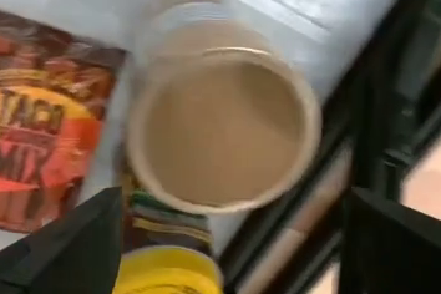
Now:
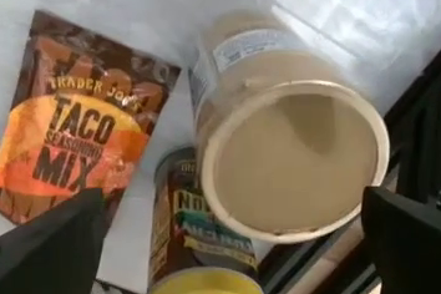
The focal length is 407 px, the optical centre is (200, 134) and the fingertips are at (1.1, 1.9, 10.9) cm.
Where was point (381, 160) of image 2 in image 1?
[313, 124]
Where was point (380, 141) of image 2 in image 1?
[310, 106]
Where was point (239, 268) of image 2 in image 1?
[192, 245]
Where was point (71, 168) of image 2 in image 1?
[25, 161]
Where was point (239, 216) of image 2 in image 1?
[178, 191]
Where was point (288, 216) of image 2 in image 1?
[226, 187]
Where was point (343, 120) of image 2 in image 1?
[271, 87]
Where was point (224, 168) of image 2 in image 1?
[156, 144]
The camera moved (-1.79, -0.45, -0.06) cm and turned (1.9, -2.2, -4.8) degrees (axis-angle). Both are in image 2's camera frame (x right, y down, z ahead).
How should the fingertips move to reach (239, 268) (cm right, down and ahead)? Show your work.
In image 1: (192, 245)
Lens distortion: small
With the camera's turn undone = (192, 245) rotated by (-1.9, 2.2, 4.8) degrees = (198, 259)
Parallax in x = 198 - 239 = -41 px
Pixels from centre = 198 - 200 = -2 px
Depth = (focal length × move right - pixels from centre × move ahead) / parallax = (407 × (-1.79) - (-2) × (-0.06)) / (-41) = (-728.53 - 0.12) / (-41) = -728.65 / (-41) = 17.8 cm
Right of the camera = (x - centre x) × depth / focal length = (239 - 200) × 17.8 / 407 = 1.7 cm
Down from the camera = (y - centre y) × depth / focal length = (268 - 134) × 17.8 / 407 = 5.9 cm
From the fingertips = (right, down, depth) - fingertips = (1.7, 5.9, 17.8) - (1.1, 1.9, 10.9) = (0.6, 4.0, 6.9) cm
If I closed now, would that point be between the fingertips? no
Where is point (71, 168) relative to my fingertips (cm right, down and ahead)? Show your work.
In image 1: (25, 161)
Lens distortion: small
With the camera's turn undone = (25, 161) rotated by (-1.9, 2.2, 4.8) degrees = (41, 160)
Parallax in x = 41 - 71 = -30 px
Pixels from centre = 41 - 200 = -159 px
Depth = (focal length × move right - pixels from centre × move ahead) / parallax = (407 × (-1.79) - (-159) × (-0.06)) / (-30) = (-728.53 - 9.54) / (-30) = -738.07 / (-30) = 24.6 cm
Right of the camera = (x - centre x) × depth / focal length = (71 - 200) × 24.6 / 407 = -7.8 cm
Down from the camera = (y - centre y) × depth / focal length = (168 - 134) × 24.6 / 407 = 2.1 cm
From the fingertips = (right, down, depth) - fingertips = (-7.8, 2.1, 24.6) - (1.1, 1.9, 10.9) = (-8.9, 0.2, 13.7) cm
If I closed now, would that point be between the fingertips? no
